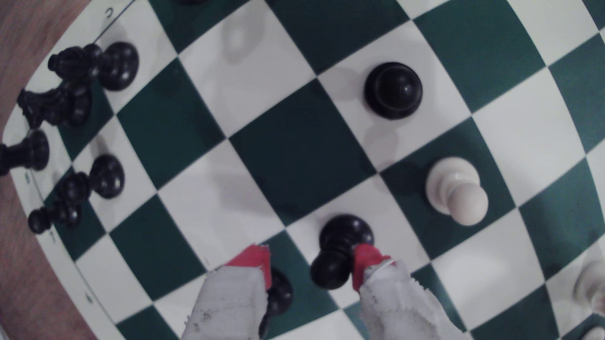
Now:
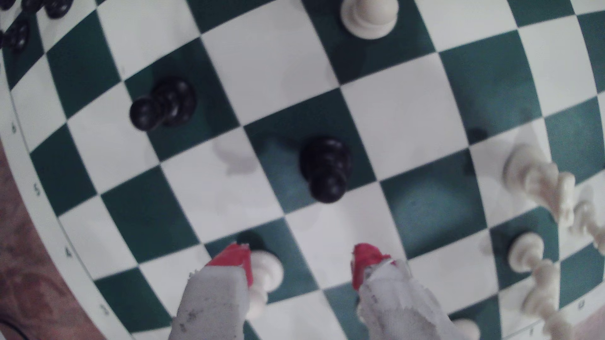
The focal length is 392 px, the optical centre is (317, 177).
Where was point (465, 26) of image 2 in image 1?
[541, 175]
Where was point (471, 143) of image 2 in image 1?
[547, 280]
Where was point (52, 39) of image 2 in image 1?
[110, 222]
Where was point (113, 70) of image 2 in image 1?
[195, 263]
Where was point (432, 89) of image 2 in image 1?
[514, 246]
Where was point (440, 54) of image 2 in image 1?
[520, 211]
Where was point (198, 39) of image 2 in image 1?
[283, 236]
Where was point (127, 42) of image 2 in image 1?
[202, 237]
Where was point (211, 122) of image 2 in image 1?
[312, 310]
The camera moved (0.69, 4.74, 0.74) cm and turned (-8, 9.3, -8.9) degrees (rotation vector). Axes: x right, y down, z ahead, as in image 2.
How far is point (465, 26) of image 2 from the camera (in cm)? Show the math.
In image 1: (541, 175)
Lens distortion: too large to triangulate
Depth ≈ 12.1 cm
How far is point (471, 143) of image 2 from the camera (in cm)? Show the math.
In image 1: (547, 280)
Lens distortion: too large to triangulate
Depth ≈ 13.4 cm
